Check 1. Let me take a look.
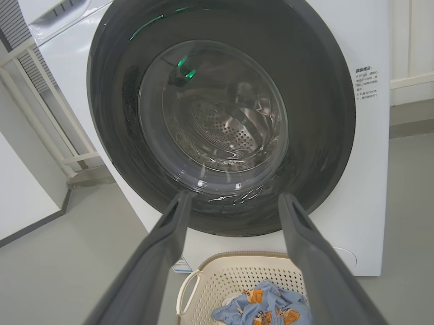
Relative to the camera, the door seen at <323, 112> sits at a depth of 30.6 centimeters.
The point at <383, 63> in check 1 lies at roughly 29.1 centimeters from the camera.
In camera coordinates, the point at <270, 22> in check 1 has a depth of 27.3 centimeters.
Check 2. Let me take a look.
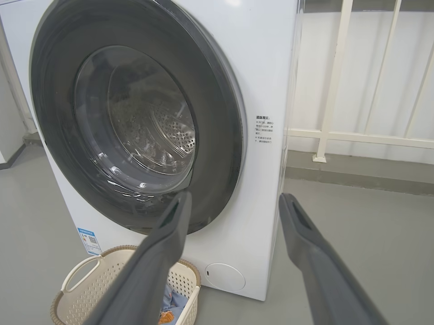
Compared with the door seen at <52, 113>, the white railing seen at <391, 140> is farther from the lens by 50.6 centimeters.
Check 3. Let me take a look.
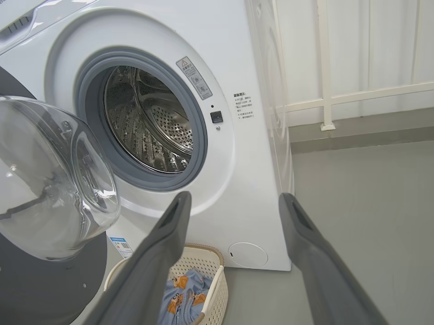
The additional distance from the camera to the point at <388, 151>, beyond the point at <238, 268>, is 32.3 centimeters.
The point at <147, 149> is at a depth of 79.8 centimeters.
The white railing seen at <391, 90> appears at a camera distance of 94.4 centimeters.
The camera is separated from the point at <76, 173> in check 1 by 175.2 centimeters.
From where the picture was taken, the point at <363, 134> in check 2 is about 105.2 centimeters away.
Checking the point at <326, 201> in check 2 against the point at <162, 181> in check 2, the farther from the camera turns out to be the point at <326, 201> in check 2.
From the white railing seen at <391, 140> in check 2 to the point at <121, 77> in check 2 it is 114.6 centimeters.
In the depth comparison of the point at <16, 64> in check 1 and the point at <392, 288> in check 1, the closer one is the point at <392, 288> in check 1.
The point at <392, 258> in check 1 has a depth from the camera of 53.3 centimeters.
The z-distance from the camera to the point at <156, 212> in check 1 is 57.4 centimeters.
